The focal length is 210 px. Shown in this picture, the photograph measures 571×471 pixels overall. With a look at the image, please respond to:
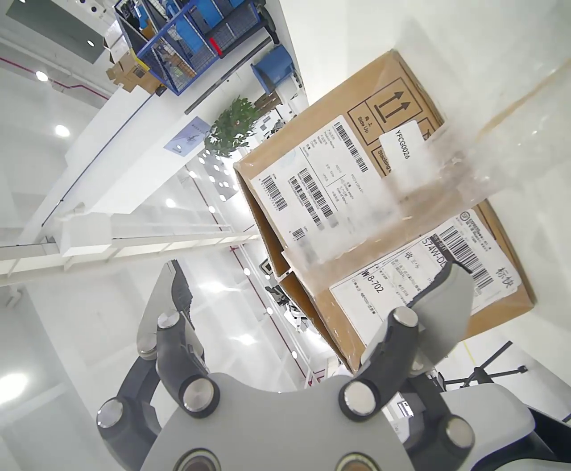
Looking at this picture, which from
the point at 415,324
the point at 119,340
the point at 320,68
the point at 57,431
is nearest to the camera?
the point at 415,324

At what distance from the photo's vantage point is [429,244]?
172mm

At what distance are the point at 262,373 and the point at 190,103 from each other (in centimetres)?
487.1

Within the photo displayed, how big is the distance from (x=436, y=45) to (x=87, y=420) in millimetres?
3886

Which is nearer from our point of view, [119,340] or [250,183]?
[250,183]

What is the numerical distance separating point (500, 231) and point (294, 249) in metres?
0.164

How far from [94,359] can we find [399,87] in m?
3.914

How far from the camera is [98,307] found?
304.5 cm

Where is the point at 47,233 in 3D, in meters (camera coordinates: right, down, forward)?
(-3.129, -0.103, 2.756)

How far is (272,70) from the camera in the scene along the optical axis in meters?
2.696

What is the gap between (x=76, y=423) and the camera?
224.9 centimetres

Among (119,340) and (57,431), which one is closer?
(57,431)

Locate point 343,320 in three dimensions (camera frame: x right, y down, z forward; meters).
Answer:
(0.057, 0.074, 0.198)

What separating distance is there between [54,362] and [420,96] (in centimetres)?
386.8

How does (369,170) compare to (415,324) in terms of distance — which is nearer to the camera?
(415,324)

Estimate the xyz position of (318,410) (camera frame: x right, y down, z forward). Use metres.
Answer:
(0.010, 0.043, 0.055)

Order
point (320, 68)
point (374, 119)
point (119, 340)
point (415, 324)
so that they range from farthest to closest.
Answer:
point (119, 340), point (320, 68), point (374, 119), point (415, 324)

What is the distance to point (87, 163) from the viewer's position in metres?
2.912

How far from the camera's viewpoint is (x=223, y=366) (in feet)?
12.859

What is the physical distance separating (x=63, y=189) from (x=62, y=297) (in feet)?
4.903

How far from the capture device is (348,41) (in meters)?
0.226

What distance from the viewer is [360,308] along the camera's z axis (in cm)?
19.2

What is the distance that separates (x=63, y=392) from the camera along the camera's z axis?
2.311 metres
